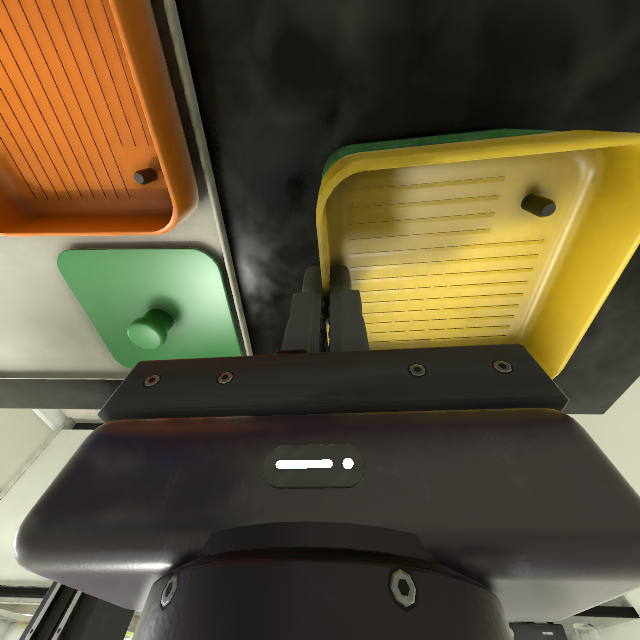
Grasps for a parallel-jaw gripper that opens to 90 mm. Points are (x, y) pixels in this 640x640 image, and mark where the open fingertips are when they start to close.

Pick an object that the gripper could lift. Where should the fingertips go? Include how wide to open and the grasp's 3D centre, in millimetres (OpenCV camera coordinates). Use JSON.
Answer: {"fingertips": [[128, 304], [183, 338]], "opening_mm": 52, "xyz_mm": [-145, 2, 247]}

